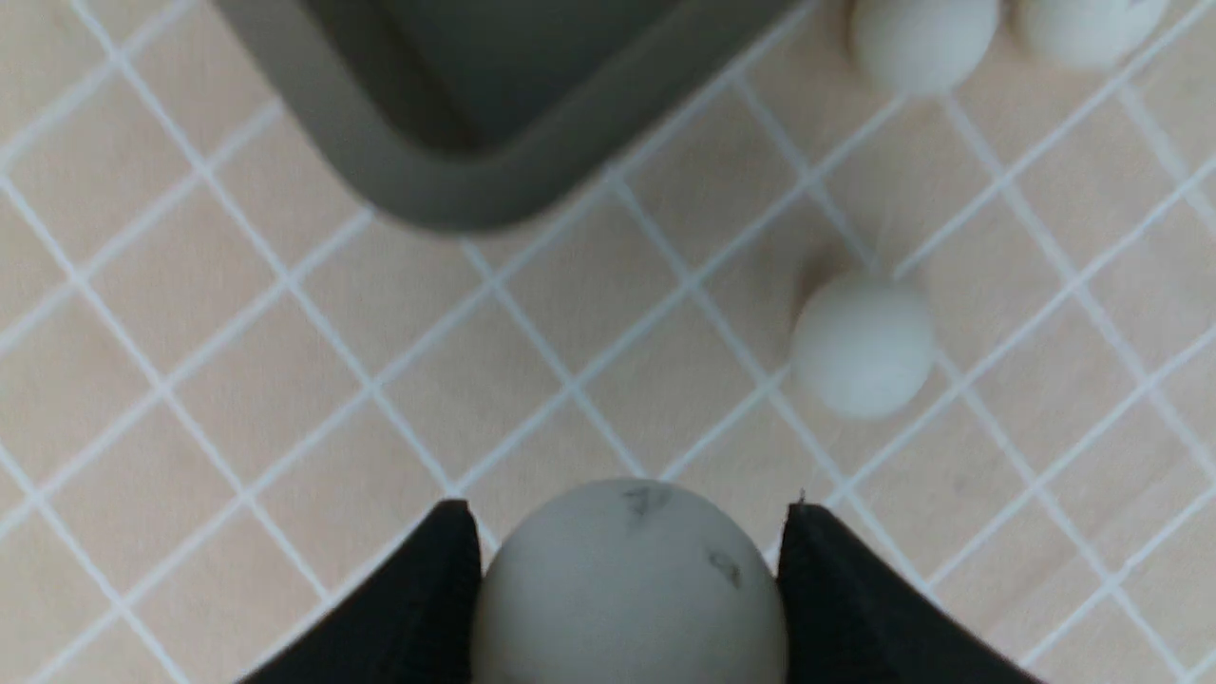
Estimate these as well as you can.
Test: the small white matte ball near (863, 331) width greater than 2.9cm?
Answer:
Yep
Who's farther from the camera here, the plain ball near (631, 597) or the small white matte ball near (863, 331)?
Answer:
The small white matte ball is deeper.
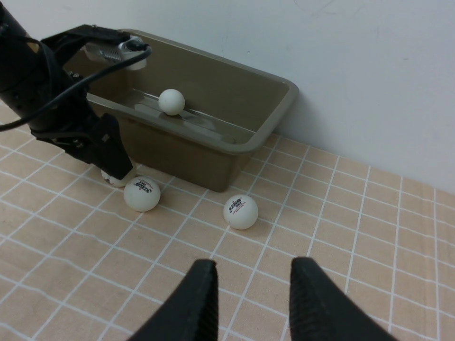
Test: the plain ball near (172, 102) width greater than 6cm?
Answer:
Nope
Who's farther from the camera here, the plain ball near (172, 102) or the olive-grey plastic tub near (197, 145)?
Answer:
The plain ball is deeper.
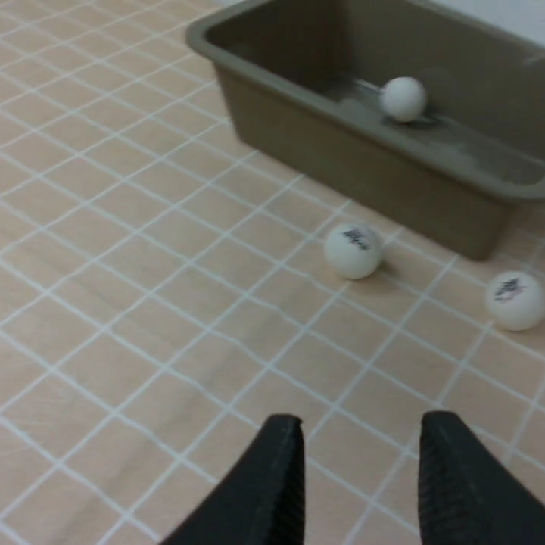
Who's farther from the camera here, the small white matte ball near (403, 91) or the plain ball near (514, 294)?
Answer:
The small white matte ball is deeper.
